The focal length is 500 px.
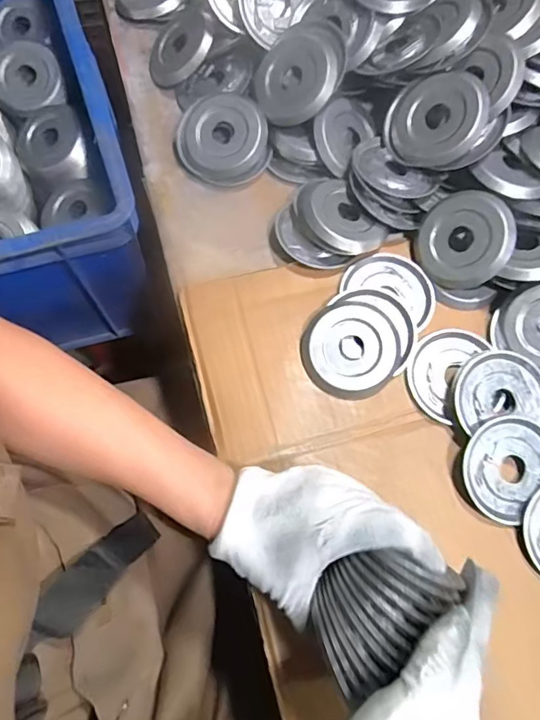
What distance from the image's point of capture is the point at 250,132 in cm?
48.7

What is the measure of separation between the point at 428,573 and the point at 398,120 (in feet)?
1.359

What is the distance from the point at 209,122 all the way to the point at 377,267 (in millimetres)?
223

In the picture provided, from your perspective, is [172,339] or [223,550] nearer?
[223,550]

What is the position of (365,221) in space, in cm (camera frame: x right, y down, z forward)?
(9.0, -13.0, 46.8)

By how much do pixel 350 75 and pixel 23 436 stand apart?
454 mm

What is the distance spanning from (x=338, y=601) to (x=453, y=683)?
0.077 meters

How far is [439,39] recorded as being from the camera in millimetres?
457

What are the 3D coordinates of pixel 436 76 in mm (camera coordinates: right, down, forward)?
(157, -268, 468)

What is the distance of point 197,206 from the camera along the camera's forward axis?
0.505m

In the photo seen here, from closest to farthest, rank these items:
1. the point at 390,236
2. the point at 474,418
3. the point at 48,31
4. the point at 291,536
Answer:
the point at 291,536 < the point at 474,418 < the point at 390,236 < the point at 48,31

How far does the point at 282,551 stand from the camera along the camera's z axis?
32.0 centimetres

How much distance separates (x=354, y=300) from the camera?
17.74 inches

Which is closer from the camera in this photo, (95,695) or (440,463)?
(95,695)

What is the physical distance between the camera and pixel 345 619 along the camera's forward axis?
0.318m

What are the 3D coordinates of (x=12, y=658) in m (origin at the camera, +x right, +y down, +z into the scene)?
(-0.119, 0.138, 0.229)

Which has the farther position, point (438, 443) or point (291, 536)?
point (438, 443)

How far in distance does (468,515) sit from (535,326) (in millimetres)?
177

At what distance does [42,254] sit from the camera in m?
0.456

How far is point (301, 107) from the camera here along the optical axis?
479 millimetres

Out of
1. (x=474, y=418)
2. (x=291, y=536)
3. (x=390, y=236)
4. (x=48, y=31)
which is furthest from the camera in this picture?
(x=48, y=31)

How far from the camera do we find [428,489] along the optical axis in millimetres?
418

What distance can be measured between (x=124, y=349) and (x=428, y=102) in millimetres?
499
